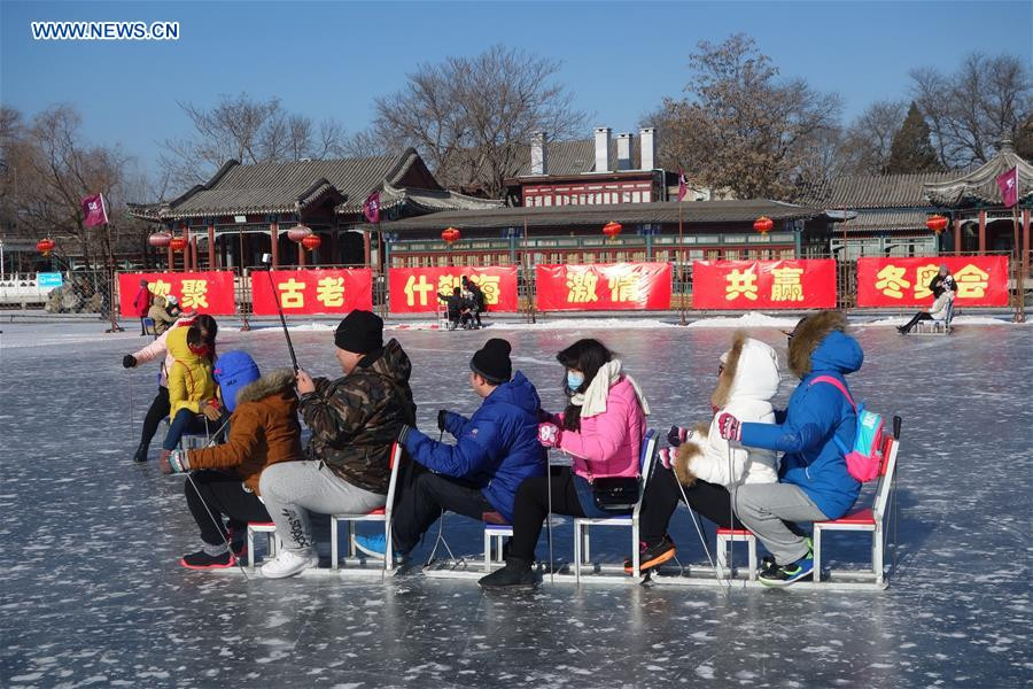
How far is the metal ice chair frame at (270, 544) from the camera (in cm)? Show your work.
Opposite edges: (253, 523), (253, 568)
Real size ≈ 23.6 cm
Size in the image = 568 - 523 = 45 px
Focal length ≈ 1100 px
Distance = focal length · real size / size in the image = 1100 · 23.6 / 45 = 576.9 cm
